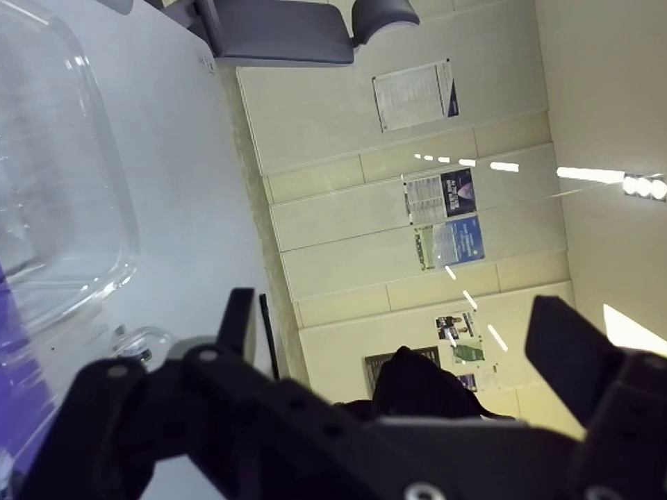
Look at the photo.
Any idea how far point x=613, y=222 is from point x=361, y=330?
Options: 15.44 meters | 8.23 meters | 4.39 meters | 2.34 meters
2.34 meters
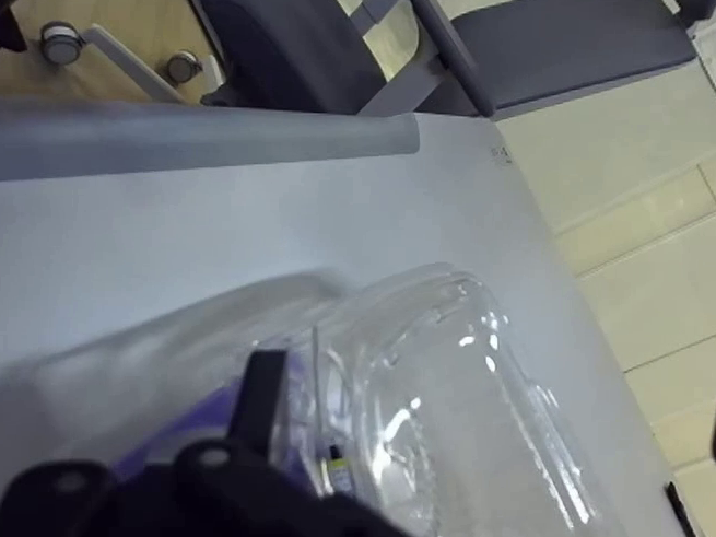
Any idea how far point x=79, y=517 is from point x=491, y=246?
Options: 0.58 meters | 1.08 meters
0.58 meters
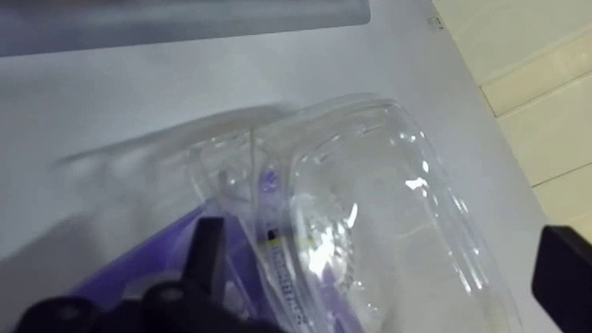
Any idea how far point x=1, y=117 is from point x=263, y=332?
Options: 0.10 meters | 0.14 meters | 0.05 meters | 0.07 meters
0.14 meters
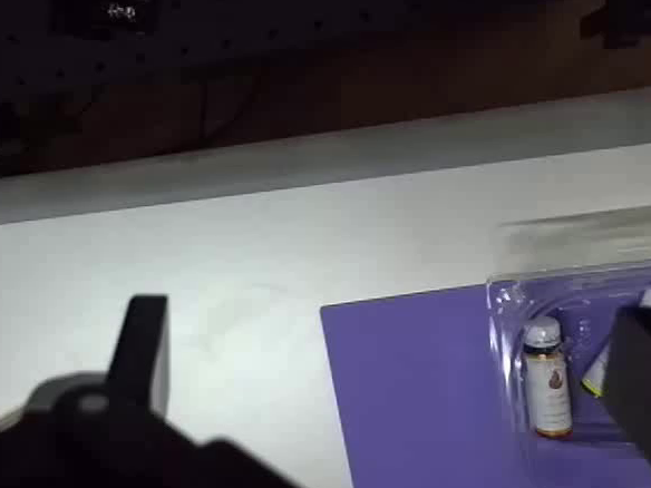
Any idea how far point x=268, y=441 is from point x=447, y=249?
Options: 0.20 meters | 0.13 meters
0.20 meters
